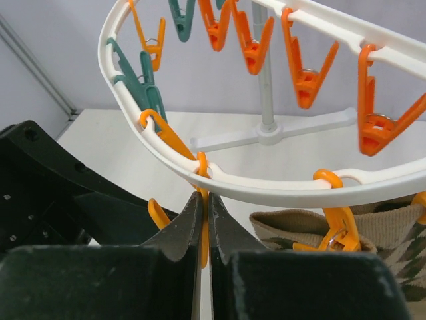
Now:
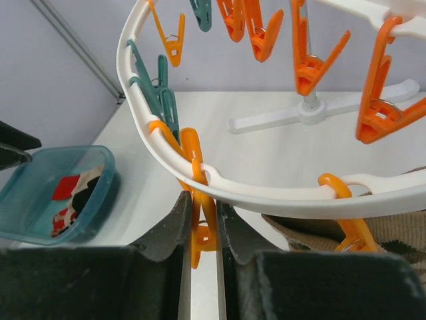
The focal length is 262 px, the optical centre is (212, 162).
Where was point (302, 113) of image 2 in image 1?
[261, 133]
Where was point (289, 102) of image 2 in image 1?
[249, 123]
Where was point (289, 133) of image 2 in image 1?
[249, 152]
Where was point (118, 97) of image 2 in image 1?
[69, 113]
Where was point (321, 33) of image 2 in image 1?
[278, 62]
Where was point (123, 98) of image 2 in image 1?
[75, 115]
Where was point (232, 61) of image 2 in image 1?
[194, 83]
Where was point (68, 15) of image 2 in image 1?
[18, 23]
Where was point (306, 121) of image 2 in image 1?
[265, 142]
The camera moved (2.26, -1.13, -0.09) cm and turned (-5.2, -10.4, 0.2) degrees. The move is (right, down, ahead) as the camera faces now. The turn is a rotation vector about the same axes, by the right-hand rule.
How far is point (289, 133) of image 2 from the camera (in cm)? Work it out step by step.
Match in image 1: (249, 152)
Lens distortion: small
Without the rotation = (249, 152) rotated by (5.2, 10.4, -0.2) degrees = (300, 127)
Disparity in x = 300 - 289 = 11 px
Pixels from centre = 300 - 212 = 88 px
Depth = (focal length * move right - pixels from centre * move ahead) / disparity = (262 * 2.26 - 88 * (-0.09)) / 11 = (592.12 - (-7.92)) / 11 = 600.04 / 11 = 54.5 cm
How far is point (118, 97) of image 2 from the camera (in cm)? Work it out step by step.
Match in image 1: (69, 113)
Lens distortion: small
Without the rotation = (69, 113) rotated by (5.2, 10.4, -0.2) degrees = (123, 93)
Disparity in x = 123 - 118 = 5 px, too small to triangulate
Depth by eye: about 97.1 cm
